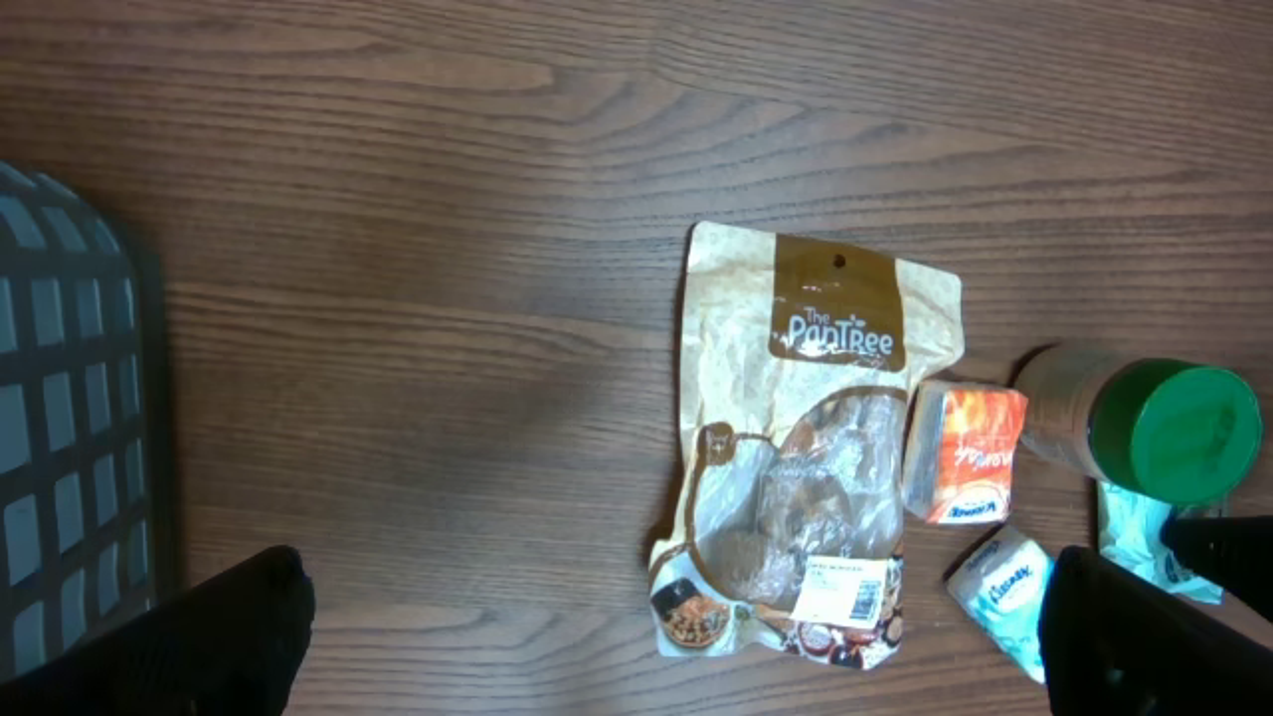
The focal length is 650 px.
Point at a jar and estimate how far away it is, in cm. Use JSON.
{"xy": [1146, 420], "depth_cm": 28.6}
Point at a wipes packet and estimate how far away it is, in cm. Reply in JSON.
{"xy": [997, 585], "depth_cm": 35.6}
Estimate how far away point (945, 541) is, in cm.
37.6
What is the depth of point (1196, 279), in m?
0.371
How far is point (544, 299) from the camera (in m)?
0.330
